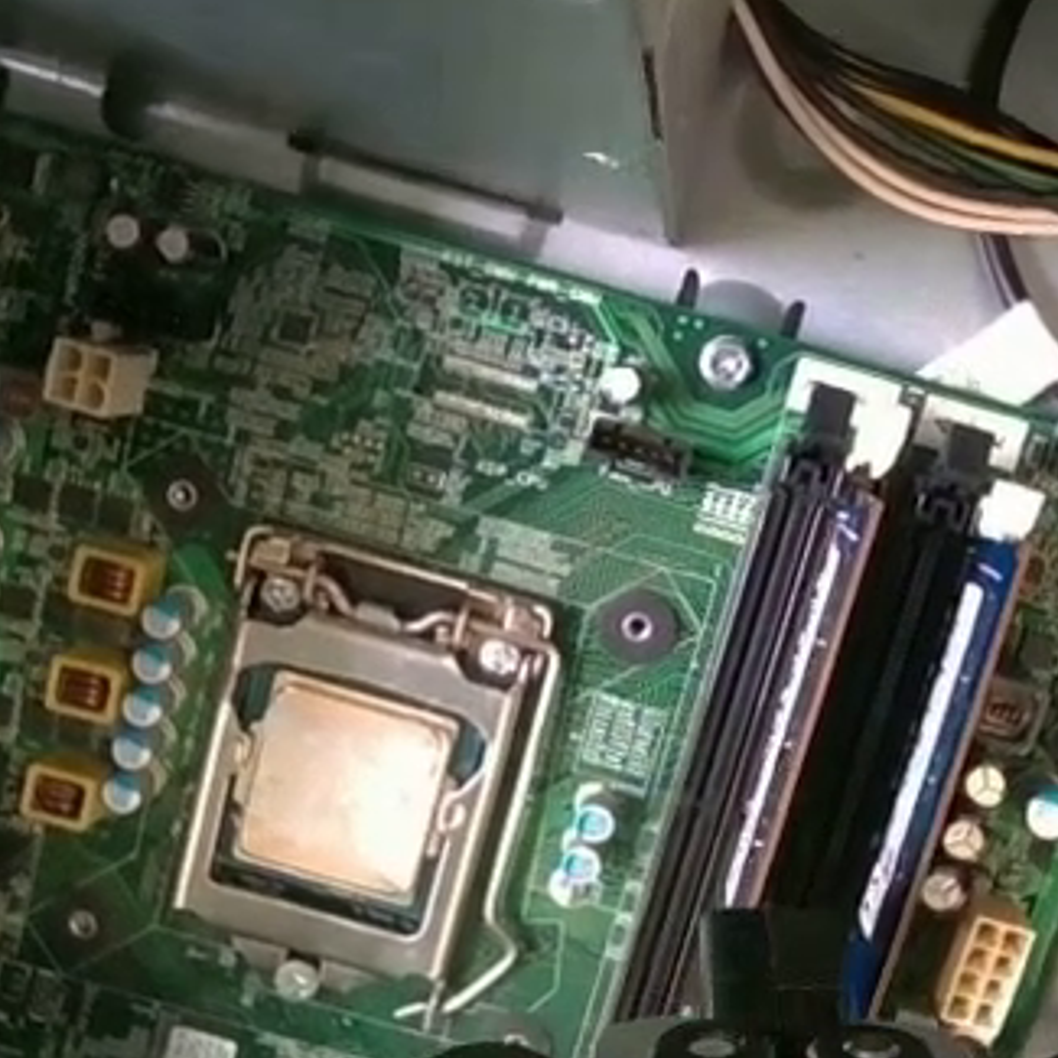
[request] The motherboard located at (x=239, y=646) gets reached by a sideways scan starting at the image centre if the scan goes which way, right or left?
[reply] left
[request] To set a cup down right next to the motherboard located at (x=239, y=646), which side of the image should it go on, left or right?
[reply] left
